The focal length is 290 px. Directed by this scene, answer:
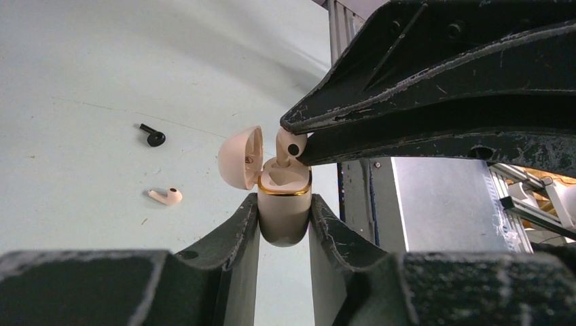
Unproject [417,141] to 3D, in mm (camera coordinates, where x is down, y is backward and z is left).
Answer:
(-9, -122, -53)

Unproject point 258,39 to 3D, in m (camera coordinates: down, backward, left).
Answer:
(-0.206, -0.486, 0.053)

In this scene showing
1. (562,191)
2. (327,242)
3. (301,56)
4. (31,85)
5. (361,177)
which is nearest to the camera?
(327,242)

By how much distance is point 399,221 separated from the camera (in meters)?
0.467

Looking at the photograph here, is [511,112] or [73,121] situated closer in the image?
[511,112]

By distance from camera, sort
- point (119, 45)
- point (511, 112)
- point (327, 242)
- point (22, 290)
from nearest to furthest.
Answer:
1. point (22, 290)
2. point (327, 242)
3. point (511, 112)
4. point (119, 45)

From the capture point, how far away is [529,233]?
0.726 metres

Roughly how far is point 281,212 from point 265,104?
0.334 m

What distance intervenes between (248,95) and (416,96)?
0.338 meters

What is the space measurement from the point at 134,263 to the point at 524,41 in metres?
0.115

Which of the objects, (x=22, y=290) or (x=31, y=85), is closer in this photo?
(x=22, y=290)

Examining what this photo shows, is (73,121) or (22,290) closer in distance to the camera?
(22,290)

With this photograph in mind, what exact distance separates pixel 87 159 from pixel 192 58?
19.3cm

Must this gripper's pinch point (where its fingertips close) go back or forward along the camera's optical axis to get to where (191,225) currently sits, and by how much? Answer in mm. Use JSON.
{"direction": "forward", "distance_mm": 149}

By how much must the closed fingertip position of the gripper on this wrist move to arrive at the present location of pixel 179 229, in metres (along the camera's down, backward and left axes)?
(0.047, -0.141, 0.108)

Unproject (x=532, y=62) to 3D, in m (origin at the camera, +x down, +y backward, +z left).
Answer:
(-0.031, -0.090, -0.075)

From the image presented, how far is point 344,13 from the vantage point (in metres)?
0.696

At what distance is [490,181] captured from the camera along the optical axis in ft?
2.388

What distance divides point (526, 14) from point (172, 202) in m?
0.293

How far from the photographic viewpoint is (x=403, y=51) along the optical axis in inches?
4.83

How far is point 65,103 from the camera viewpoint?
284mm

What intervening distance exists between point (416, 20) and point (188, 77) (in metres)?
0.319

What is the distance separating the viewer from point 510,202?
691mm

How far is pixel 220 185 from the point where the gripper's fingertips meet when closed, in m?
0.202

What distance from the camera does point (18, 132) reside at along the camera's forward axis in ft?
0.833

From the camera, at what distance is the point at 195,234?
29.7cm

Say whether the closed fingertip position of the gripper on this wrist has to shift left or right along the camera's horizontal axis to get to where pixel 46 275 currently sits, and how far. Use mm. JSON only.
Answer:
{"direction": "left", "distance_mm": 26}
